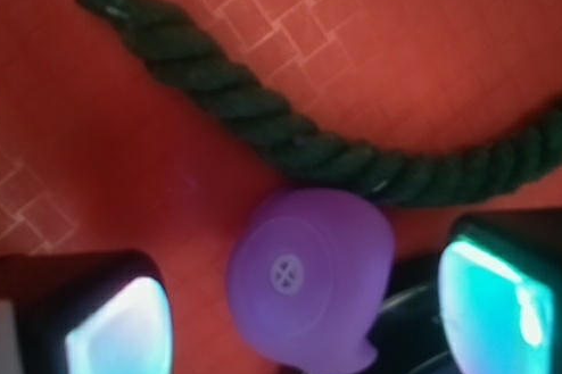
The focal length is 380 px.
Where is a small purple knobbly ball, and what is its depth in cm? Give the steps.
Location: (307, 284)
Edge pixels: (292, 365), (323, 189)
Span in the image = √((323 - 292)² + (365 - 189)²) = 179 px
True span ≈ 3.1 cm
Distance from the camera = focal length × true span / span in the image = 380 × 3.1 / 179 = 6.6 cm
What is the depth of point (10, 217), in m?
0.071
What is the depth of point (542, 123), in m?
0.088
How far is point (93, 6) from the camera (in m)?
0.060
